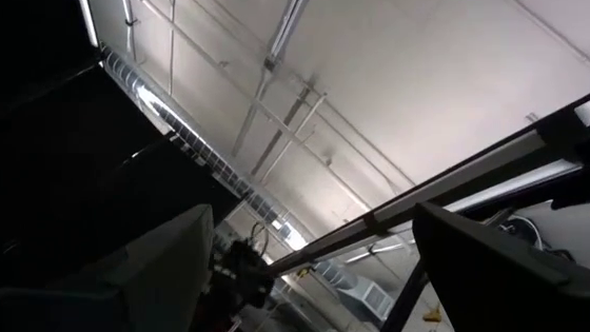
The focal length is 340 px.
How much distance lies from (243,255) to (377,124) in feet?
7.240

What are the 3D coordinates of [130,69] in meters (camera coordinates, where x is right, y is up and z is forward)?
(-2.247, 1.321, 4.529)

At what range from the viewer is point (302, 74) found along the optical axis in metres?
2.857

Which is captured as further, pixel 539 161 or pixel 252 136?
pixel 252 136

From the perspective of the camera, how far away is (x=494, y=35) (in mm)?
1808

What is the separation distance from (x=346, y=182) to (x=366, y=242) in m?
0.950

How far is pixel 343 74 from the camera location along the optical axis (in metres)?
2.586

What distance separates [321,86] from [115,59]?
10.944 feet

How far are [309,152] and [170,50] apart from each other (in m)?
2.077

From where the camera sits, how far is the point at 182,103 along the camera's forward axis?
452.5 centimetres

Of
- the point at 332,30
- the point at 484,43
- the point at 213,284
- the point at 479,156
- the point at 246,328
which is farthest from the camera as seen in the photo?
the point at 246,328

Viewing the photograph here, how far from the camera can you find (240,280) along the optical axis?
0.630 metres

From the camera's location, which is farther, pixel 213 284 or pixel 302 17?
pixel 302 17

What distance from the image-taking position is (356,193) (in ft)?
11.131

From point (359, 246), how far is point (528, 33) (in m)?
1.745

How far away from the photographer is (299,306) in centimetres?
547.9

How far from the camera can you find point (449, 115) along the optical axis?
7.414 ft

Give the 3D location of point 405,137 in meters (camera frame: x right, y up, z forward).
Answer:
(0.830, 0.215, 2.598)

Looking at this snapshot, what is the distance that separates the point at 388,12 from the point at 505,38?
66.5 cm

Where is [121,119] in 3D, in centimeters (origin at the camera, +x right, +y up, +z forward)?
(-88.6, 23.7, 170.3)

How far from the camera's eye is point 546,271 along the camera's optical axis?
0.066 meters

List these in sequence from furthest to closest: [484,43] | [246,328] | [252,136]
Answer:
[246,328] → [252,136] → [484,43]
